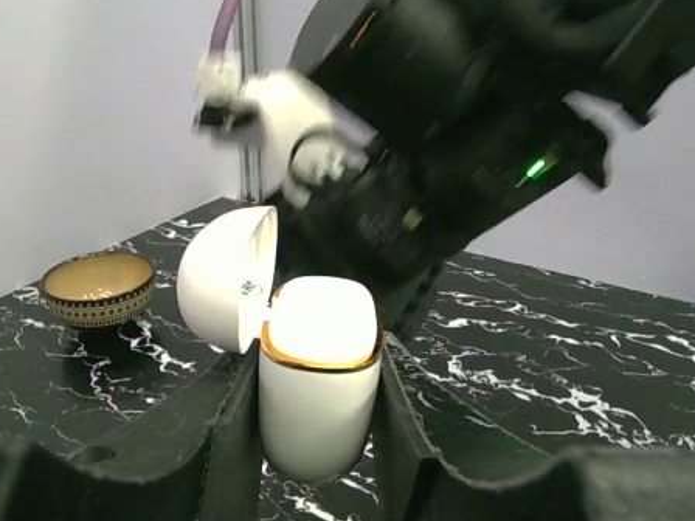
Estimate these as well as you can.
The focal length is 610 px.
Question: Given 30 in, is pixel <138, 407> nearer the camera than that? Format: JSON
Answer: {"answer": true}

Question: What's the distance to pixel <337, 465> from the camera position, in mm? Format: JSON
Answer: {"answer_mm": 110}

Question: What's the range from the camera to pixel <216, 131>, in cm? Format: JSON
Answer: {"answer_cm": 29.9}

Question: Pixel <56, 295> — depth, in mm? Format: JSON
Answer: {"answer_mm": 582}

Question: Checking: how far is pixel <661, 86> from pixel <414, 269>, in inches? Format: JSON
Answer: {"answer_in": 4.8}

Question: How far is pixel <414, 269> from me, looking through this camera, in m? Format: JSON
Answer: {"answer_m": 0.282}

